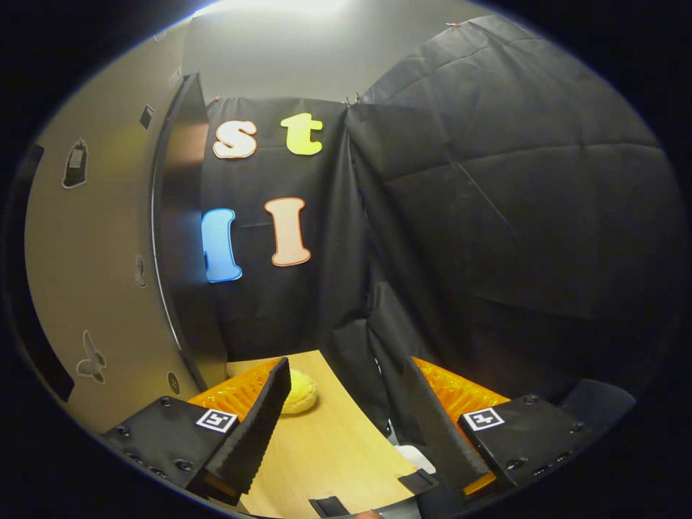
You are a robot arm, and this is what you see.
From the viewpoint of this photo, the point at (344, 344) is 0.901 m away.
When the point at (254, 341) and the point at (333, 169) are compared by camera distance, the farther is the point at (333, 169).
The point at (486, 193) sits 0.420 m from the camera.
